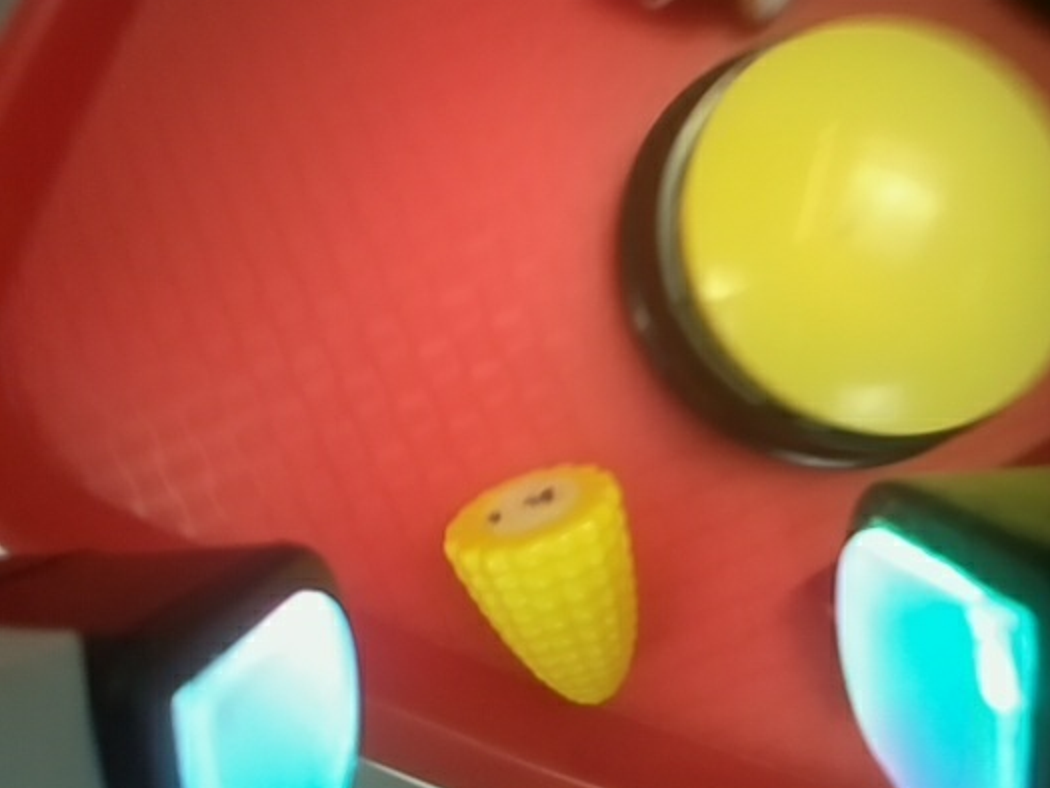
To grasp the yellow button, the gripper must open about 0.071 m.
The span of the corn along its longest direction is 0.041 m.
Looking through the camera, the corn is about 0.107 m away.
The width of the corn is 0.028 m.
